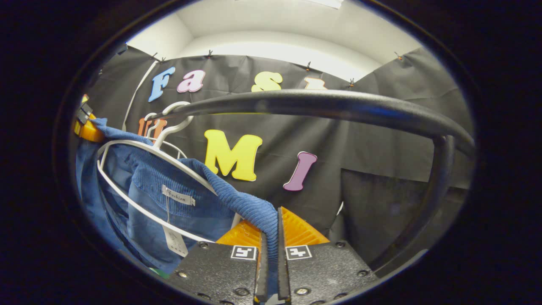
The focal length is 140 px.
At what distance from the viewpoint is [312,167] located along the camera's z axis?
2.573 ft

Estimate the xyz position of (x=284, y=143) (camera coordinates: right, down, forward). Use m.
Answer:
(0.072, -0.078, 0.770)

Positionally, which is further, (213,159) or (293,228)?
(213,159)

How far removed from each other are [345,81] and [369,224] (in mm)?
1068

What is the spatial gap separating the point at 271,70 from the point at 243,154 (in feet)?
2.054

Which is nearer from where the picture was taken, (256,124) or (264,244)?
(264,244)

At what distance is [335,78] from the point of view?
754 millimetres

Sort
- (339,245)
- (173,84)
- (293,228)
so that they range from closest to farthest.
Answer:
(339,245) < (293,228) < (173,84)

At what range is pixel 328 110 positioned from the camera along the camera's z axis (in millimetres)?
63

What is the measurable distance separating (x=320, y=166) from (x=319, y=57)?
94.8 centimetres

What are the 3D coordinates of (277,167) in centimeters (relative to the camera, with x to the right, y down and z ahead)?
(3.1, 7.8, 77.0)

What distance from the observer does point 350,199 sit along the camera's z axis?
0.650 m

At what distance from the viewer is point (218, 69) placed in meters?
0.662

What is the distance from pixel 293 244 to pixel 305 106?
0.095 meters

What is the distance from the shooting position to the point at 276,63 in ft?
2.309

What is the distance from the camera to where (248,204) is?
0.363ft

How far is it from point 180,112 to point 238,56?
0.897m

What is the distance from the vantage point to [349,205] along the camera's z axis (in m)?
0.651

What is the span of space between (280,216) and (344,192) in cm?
78.3

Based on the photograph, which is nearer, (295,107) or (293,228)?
(295,107)

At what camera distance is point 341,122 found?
0.780m

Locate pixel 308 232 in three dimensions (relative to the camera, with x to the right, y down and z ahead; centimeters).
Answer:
(2.7, 6.3, 8.2)

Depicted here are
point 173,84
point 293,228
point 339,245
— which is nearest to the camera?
point 339,245
